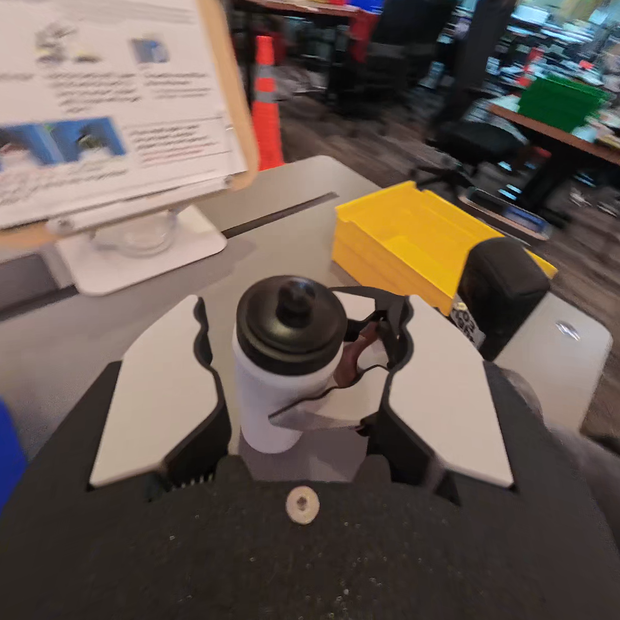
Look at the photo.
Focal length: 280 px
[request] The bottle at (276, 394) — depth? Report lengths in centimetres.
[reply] 16.4 centimetres
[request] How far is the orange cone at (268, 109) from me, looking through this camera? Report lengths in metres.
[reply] 1.714 metres
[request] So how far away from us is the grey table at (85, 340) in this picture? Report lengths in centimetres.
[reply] 34.0 centimetres
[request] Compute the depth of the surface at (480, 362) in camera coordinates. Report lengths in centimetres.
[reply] 8.5 centimetres
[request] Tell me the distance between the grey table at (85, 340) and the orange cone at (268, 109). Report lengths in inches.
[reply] 73.8 inches
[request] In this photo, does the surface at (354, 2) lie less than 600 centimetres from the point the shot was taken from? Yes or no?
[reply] Yes
